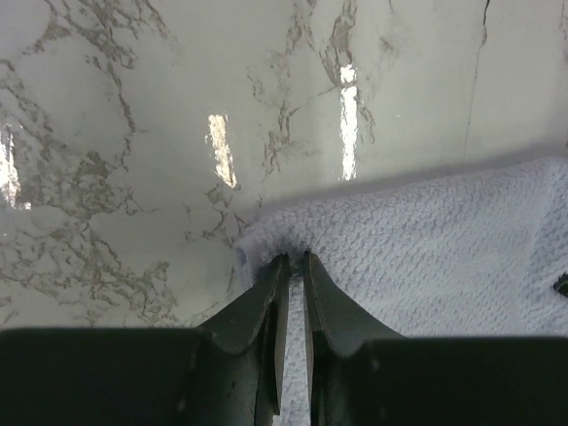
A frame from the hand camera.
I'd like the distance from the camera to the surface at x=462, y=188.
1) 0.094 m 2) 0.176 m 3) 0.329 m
2
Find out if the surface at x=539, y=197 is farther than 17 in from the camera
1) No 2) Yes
1
